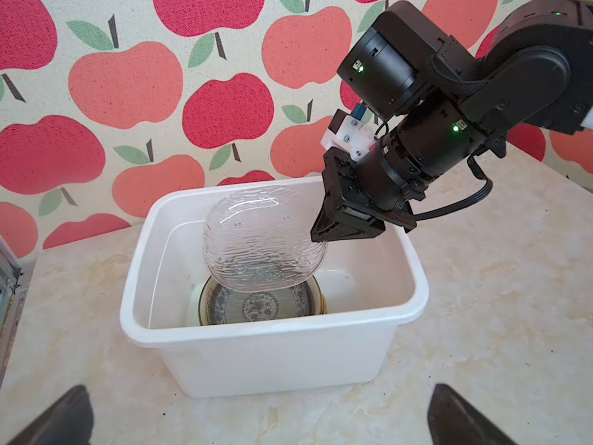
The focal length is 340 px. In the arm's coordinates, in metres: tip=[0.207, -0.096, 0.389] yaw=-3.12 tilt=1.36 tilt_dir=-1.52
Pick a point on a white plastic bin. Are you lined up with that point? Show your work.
White plastic bin: pixel (324, 349)
Spot straight below the gripper: below the image
Gap right in the image ≈ 0.048 m
Gap up in the image ≈ 0.163 m
Image right, in the arm's axes = (cos(yaw), sin(yaw)) = (cos(-3.12), sin(-3.12)) = (-1.000, -0.022)
Image up, in the arm's axes = (-sin(yaw), cos(yaw)) = (0.022, -1.000)
Move = gap right × image right + gap up × image up = 0.048 × (-1.000, -0.022) + 0.163 × (0.022, -1.000) = (-0.044, -0.164) m
Goal = tip + move = (0.207, -0.096) + (-0.044, -0.164) = (0.163, -0.260) m
Length of the move = √((-0.044)² + (-0.164)²) = 0.170 m
Lined up (within 0.02 m)? 0.170 ≥ 0.02, so no
